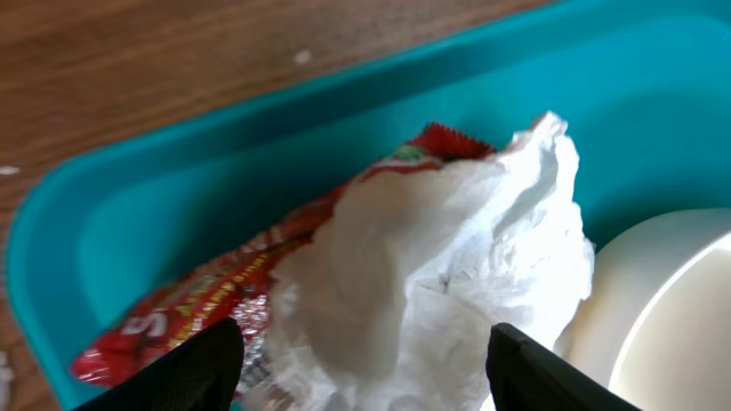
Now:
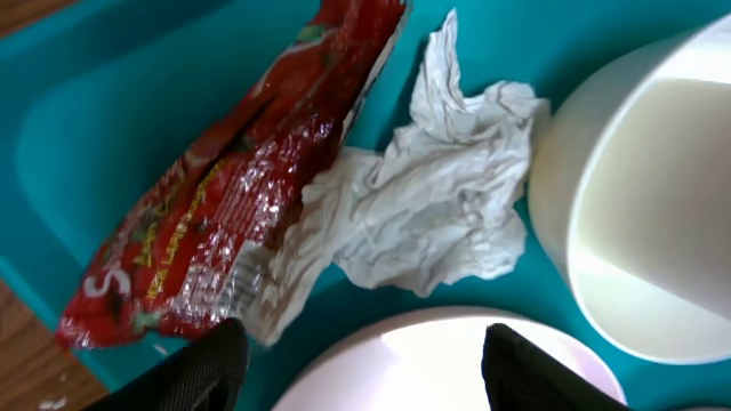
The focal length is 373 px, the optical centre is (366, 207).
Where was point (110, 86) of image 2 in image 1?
[182, 186]
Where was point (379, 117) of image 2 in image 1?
hidden
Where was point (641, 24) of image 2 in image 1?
[679, 186]
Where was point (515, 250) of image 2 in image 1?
hidden
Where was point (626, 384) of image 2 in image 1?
out of view
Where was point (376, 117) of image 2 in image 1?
hidden
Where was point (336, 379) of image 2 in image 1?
out of view
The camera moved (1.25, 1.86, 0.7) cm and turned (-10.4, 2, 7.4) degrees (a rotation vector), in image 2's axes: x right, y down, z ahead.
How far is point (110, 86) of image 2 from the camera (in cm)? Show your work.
In image 1: (182, 186)
Lens distortion: small
Without the rotation = (182, 186) rotated by (10.4, -2, -7.4) degrees = (156, 142)
Disparity in y = 142 - 86 = 56 px
Pixels from centre = 142 - 207 = -65 px
Depth = (focal length × move down - pixels from centre × move ahead) / disparity = (373 × 1.86 - (-65) × 0.7) / 56 = (693.78 - (-45.5)) / 56 = 739.28 / 56 = 13.2 cm
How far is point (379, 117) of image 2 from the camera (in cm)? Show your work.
In image 1: hidden, so can't triangulate
Depth ≈ 14.2 cm
